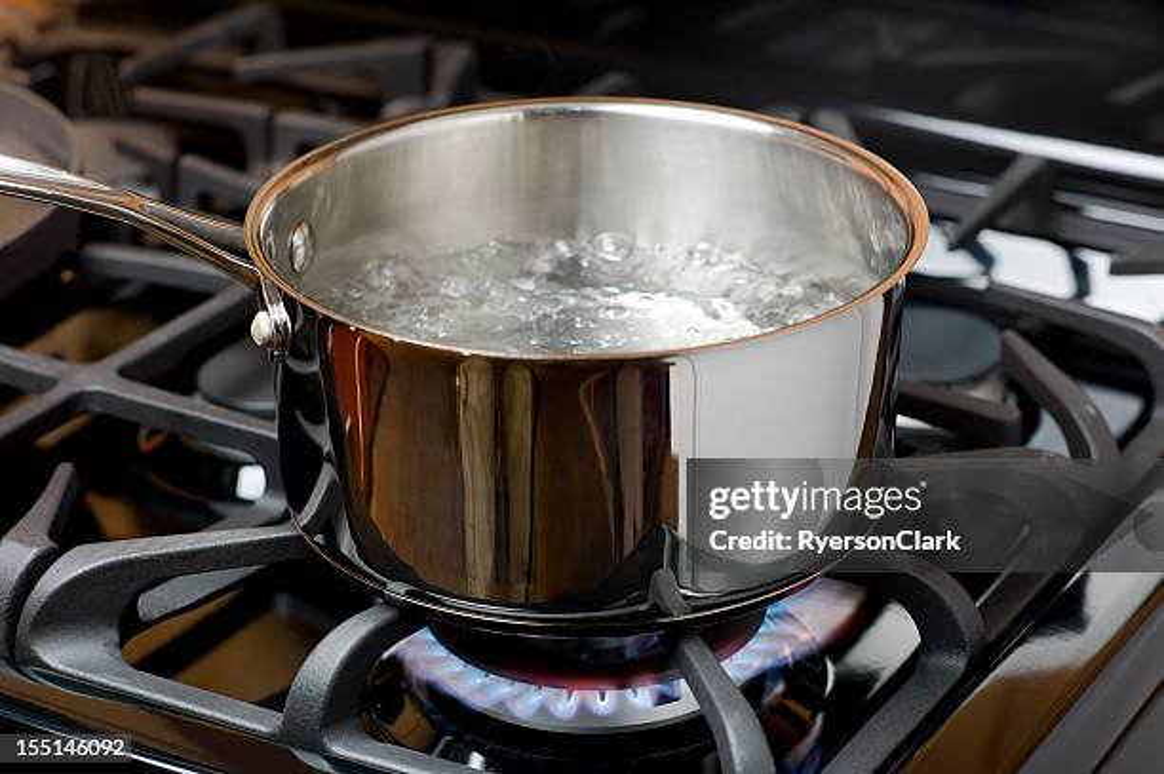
Along the viewing direction, how far away is the spot at pixel (442,385) in centimetres?
Answer:
68.4 cm
Of the spot at pixel (638,594) and the burner cap at (946,345), which one is farther from the camera?
Answer:
the burner cap at (946,345)
how much deeper in the frame is the spot at pixel (1039,215) than the spot at pixel (830,339)
I need it in centimetres.
Answer:
29.7 cm
How much distance separates the camera from the pot rim at (369,132) in centimetres?
Answer:
81.0 cm
